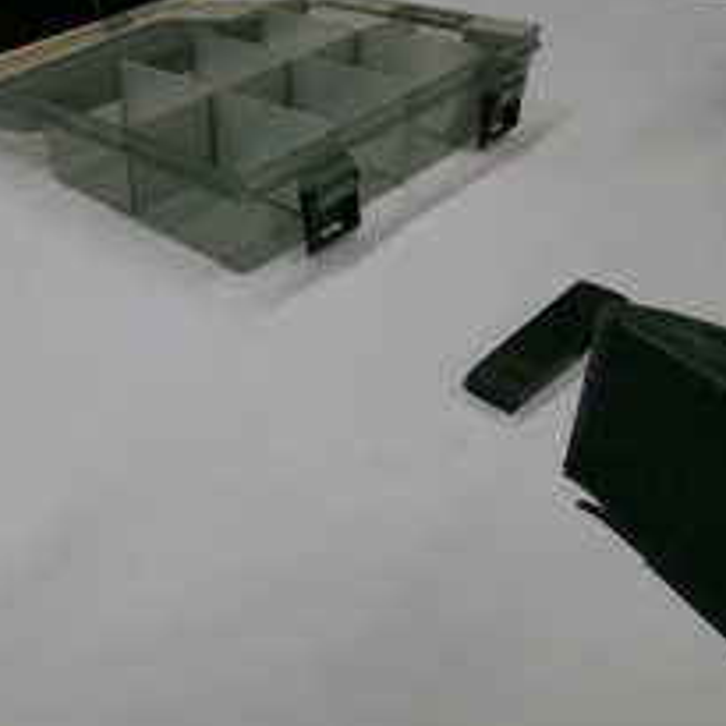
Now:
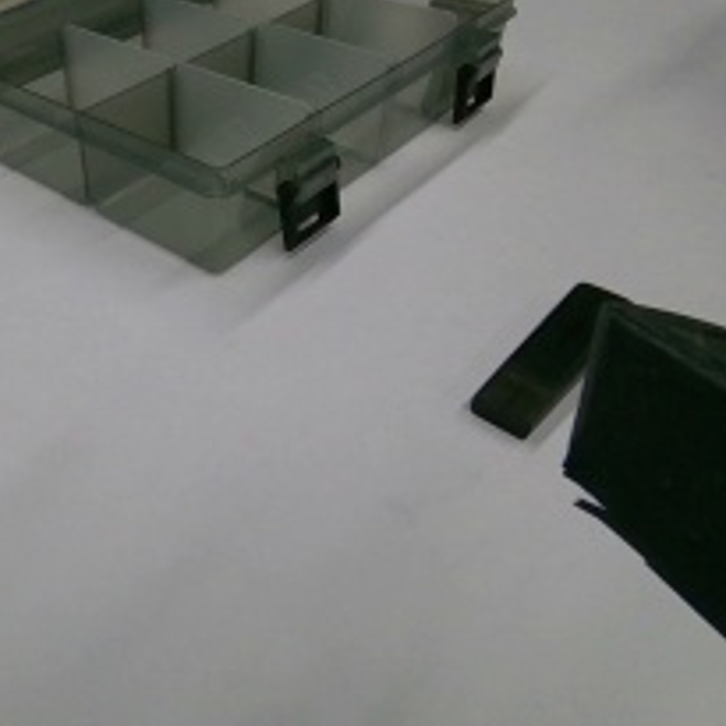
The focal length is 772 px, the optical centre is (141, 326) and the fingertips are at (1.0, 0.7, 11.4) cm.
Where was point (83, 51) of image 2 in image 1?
[135, 81]
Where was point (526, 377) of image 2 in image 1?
[518, 359]
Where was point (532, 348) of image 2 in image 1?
[527, 335]
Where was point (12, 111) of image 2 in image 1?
[72, 134]
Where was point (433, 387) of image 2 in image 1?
[432, 369]
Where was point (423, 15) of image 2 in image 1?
[449, 48]
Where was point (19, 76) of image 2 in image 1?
[81, 103]
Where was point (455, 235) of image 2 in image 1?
[469, 243]
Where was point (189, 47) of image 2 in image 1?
[231, 77]
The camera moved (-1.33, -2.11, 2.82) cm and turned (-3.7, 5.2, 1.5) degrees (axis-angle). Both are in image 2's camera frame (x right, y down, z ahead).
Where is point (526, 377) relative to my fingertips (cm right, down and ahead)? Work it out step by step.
Same point in image 1: (518, 359)
Lens distortion: small
Without the rotation = (518, 359) rotated by (3.7, -5.2, -1.5) degrees = (435, 300)
Shift in x = 435 − 526 = -91 px
Pixels from centre = 435 − 141 = 294 px
Depth = (focal length × move right − pixels from centre × move ahead) ÷ shift = (772 × (-1.33) − 294 × 2.82) ÷ (-91) = (-1026.76 − 829.08) ÷ (-91) = -1855.84 ÷ (-91) = 20.4 cm
Right of the camera = (x − centre x) × depth ÷ focal length = (526 − 141) × 20.4 ÷ 772 = 10.2 cm
Down from the camera = (y − centre y) × depth ÷ focal length = (377 − 326) × 20.4 ÷ 772 = 1.3 cm
From the fingertips = (right, down, depth) − fingertips = (10.2, 1.3, 20.4) − (1.0, 0.7, 11.4) = (9.2, 0.6, 9.0) cm
Between the fingers? no
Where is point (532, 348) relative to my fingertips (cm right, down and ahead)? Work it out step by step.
Same point in image 1: (527, 335)
Lens distortion: small
Without the rotation = (527, 335) rotated by (3.7, -5.2, -1.5) degrees = (443, 277)
Shift in x = 443 − 532 = -89 px
Pixels from centre = 443 − 141 = 302 px
Depth = (focal length × move right − pixels from centre × move ahead) ÷ shift = (772 × (-1.33) − 302 × 2.82) ÷ (-89) = (-1026.76 − 851.64) ÷ (-89) = -1878.4 ÷ (-89) = 21.1 cm
Right of the camera = (x − centre x) × depth ÷ focal length = (532 − 141) × 21.1 ÷ 772 = 10.7 cm
Down from the camera = (y − centre y) × depth ÷ focal length = (348 − 326) × 21.1 ÷ 772 = 0.6 cm
From the fingertips = (right, down, depth) − fingertips = (10.7, 0.6, 21.1) − (1.0, 0.7, 11.4) = (9.7, -0.1, 9.7) cm
Between the fingers? no
